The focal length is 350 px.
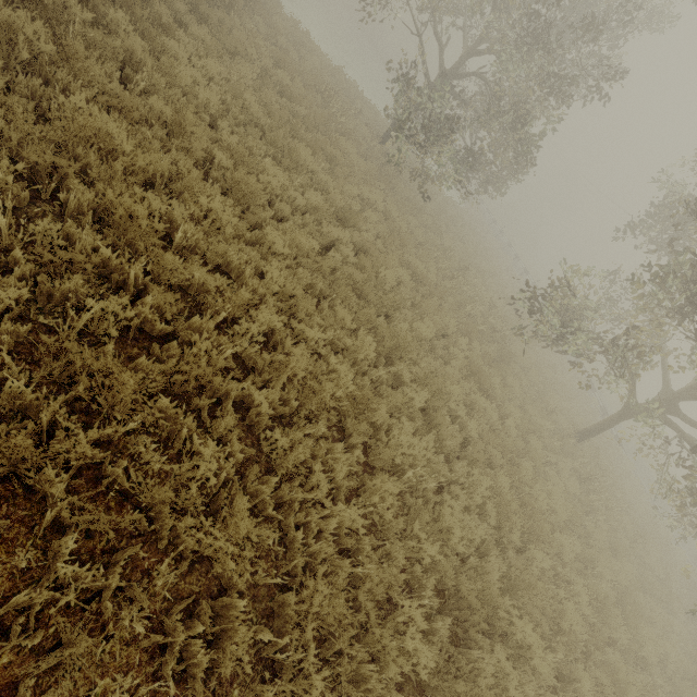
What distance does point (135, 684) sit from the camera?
2510 mm

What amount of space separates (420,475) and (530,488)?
4443 millimetres

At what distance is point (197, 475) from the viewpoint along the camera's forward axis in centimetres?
314

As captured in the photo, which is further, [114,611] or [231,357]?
[231,357]

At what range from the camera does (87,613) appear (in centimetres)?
253

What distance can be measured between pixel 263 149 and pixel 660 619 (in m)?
15.9

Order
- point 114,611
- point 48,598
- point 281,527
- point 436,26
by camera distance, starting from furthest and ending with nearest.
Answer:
point 436,26, point 281,527, point 114,611, point 48,598

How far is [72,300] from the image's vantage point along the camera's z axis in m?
3.31

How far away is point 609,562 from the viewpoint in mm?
9133

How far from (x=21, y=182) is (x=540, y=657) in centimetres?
905

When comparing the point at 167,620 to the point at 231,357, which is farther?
the point at 231,357

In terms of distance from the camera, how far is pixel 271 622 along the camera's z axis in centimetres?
333

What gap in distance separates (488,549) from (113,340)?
637 centimetres

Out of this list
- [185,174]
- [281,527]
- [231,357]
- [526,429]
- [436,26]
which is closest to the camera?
[281,527]

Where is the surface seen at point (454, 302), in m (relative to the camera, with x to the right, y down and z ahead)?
(3.48, -1.52, 11.41)

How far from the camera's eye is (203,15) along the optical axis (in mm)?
9406

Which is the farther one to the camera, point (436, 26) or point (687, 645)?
point (436, 26)

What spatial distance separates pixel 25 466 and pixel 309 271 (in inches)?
204

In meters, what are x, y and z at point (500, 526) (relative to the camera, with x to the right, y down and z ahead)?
(2.94, 3.45, 6.75)

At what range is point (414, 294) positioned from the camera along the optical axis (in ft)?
32.4

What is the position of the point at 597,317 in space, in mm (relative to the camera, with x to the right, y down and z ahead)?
(8714, -1087, 12203)

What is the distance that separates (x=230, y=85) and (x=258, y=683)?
10.6 meters

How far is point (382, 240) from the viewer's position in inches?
408
